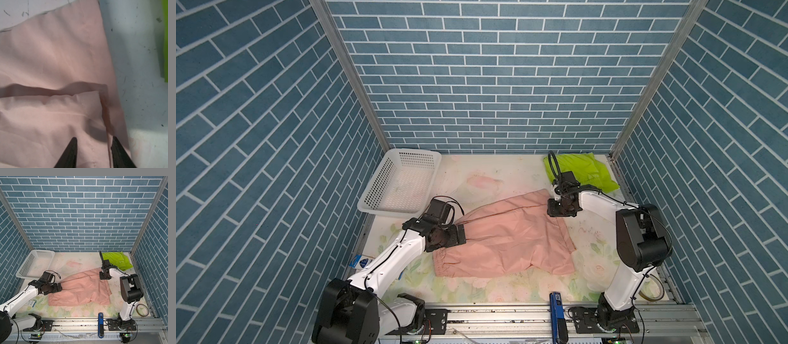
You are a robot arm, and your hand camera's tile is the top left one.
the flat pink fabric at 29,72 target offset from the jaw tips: 7.1 centimetres left / 5.3 centimetres up / 4.1 centimetres forward.
